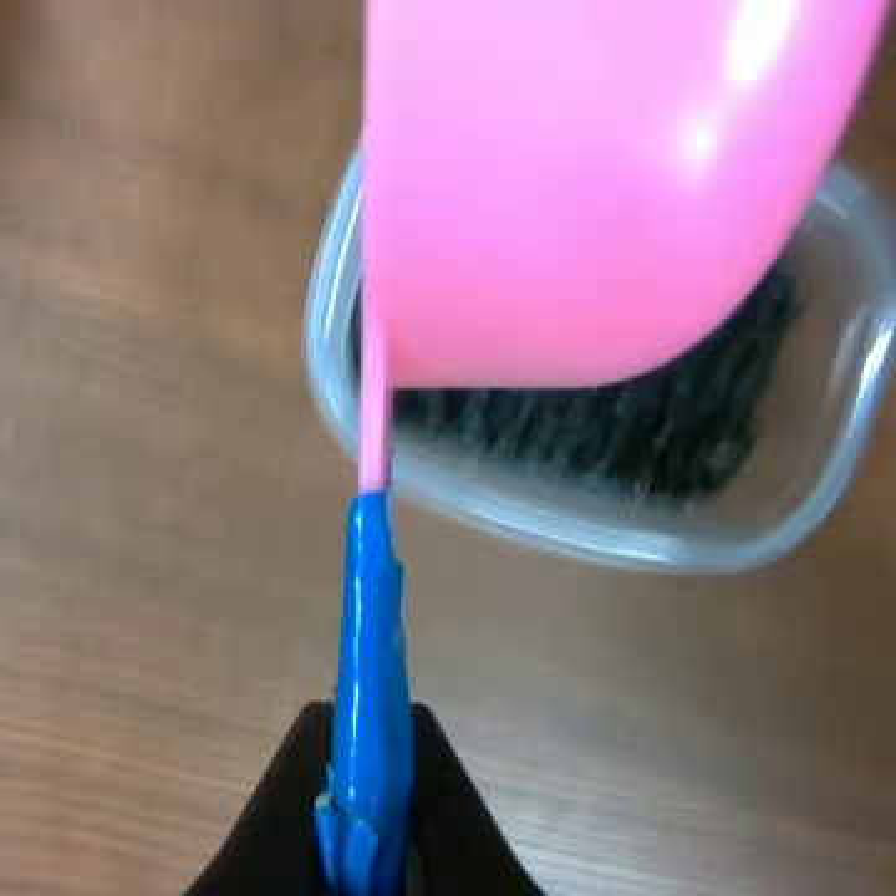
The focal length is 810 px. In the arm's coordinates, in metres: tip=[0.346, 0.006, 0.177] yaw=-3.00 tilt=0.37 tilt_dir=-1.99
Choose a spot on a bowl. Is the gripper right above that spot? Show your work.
Bowl: pixel (730, 533)
Spot straight below the gripper: (261, 487)
Offset right in the image: about 0.131 m
Offset up in the image: about -0.005 m
Image right, in the arm's axes = (cos(yaw), sin(yaw)) = (cos(-3.00), sin(-3.00)) = (-0.990, -0.141)
Image up, in the arm's axes = (-sin(yaw), cos(yaw)) = (0.141, -0.990)
Move = offset right * image right + offset up * image up = 0.131 * (-0.990, -0.141) + (-0.005) * (0.141, -0.990) = (-0.130, -0.014) m
Target = tip + move = (0.346, 0.006) + (-0.130, -0.014) = (0.216, -0.008) m
Length of the move = sqrt((-0.130)^2 + (-0.014)^2) = 0.131 m
Lined up (within 0.02 m)? 0.131 >= 0.02, so no
